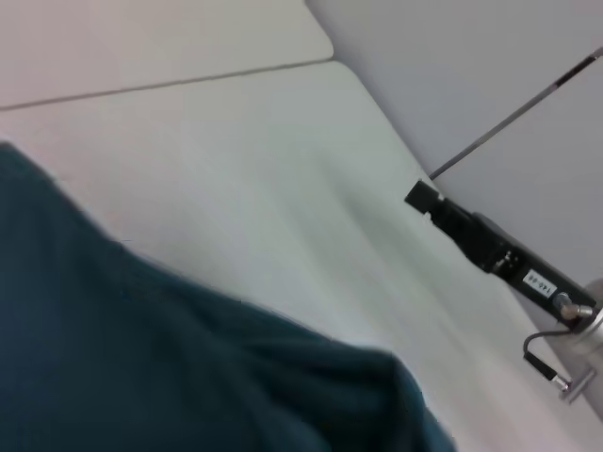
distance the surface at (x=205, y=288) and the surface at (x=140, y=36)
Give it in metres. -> ~0.23 metres
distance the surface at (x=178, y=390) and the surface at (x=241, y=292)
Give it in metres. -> ~0.09 metres
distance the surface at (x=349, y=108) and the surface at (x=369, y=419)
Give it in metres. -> ~0.35 metres
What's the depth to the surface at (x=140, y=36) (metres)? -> It's 0.48 metres away.
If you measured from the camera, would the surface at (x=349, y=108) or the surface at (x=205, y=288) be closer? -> The surface at (x=205, y=288) is in front.
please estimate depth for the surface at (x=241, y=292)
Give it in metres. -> 0.41 metres from the camera.
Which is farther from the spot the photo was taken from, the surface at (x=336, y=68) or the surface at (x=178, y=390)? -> The surface at (x=336, y=68) is more distant.
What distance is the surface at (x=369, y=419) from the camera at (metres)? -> That's 0.38 metres.
